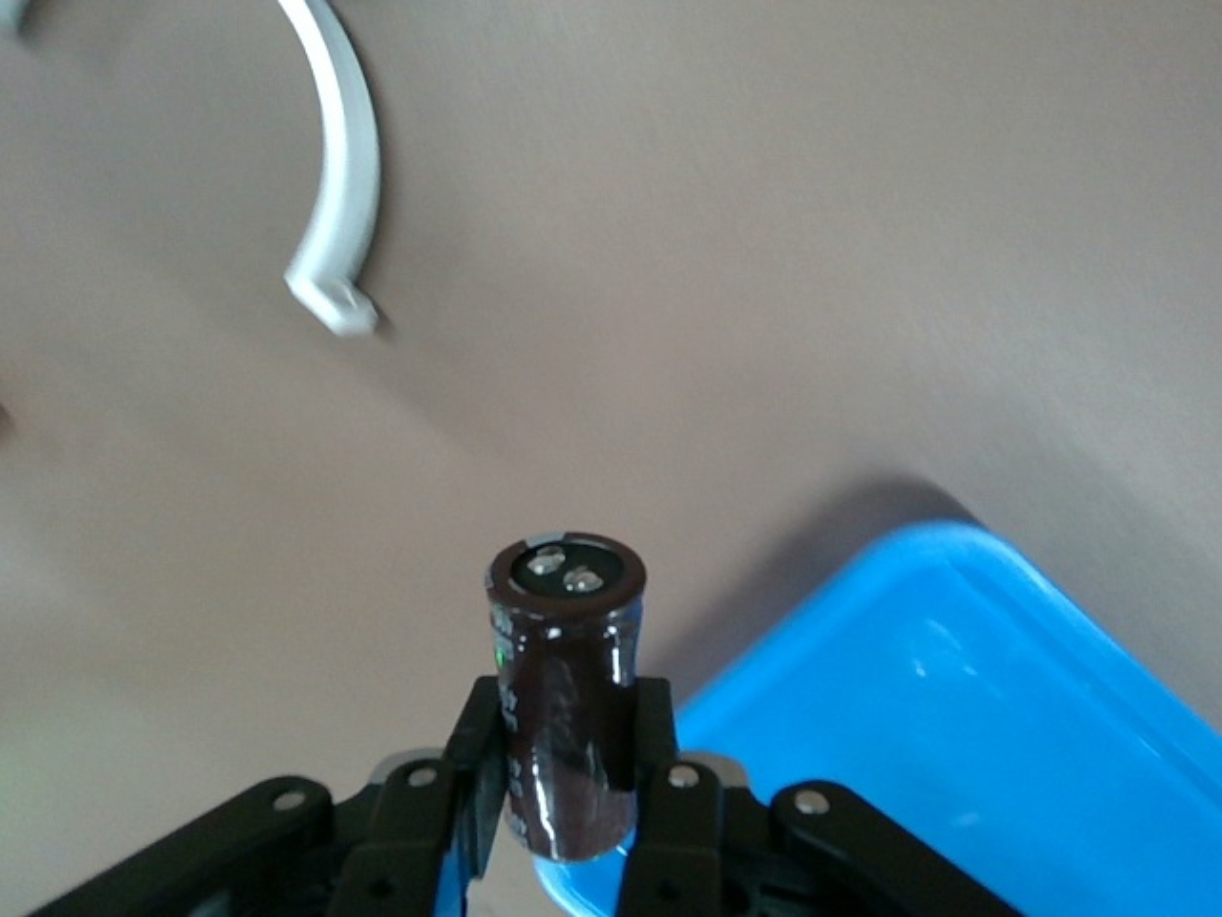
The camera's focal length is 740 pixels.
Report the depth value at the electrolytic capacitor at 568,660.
Depth: 5.1in.
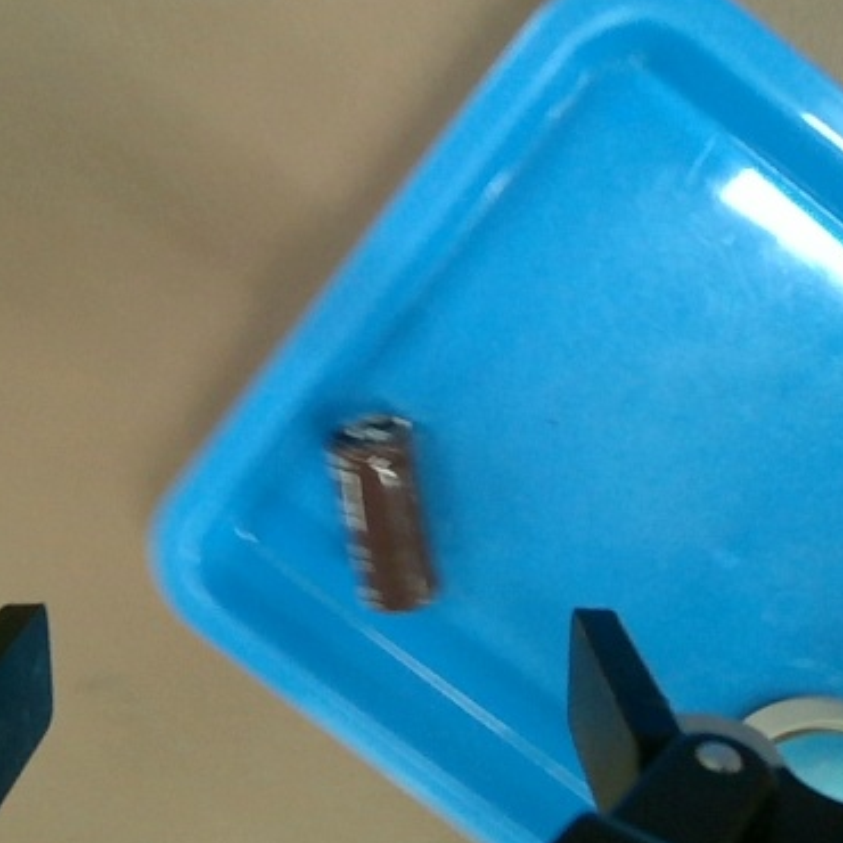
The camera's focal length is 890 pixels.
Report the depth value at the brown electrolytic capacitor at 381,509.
Depth: 11.1in.
